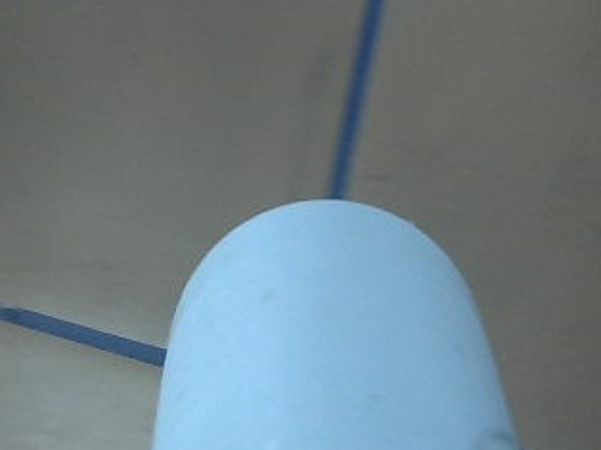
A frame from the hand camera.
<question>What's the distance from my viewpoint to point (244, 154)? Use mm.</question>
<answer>In camera coordinates, point (244, 154) has a depth of 480 mm.</answer>
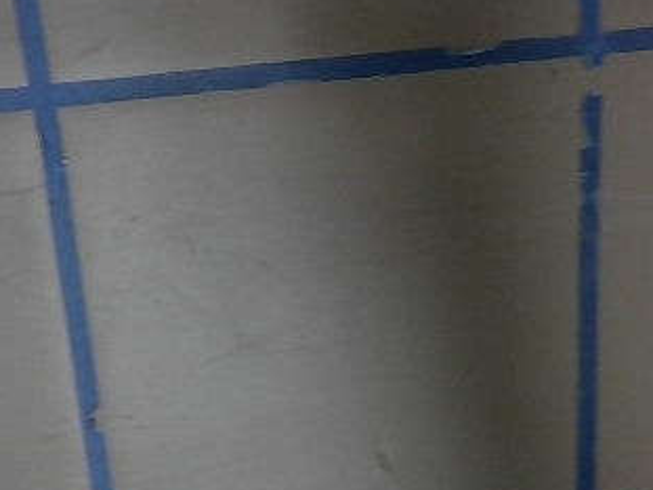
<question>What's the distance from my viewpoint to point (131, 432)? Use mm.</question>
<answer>In camera coordinates, point (131, 432) has a depth of 486 mm.</answer>
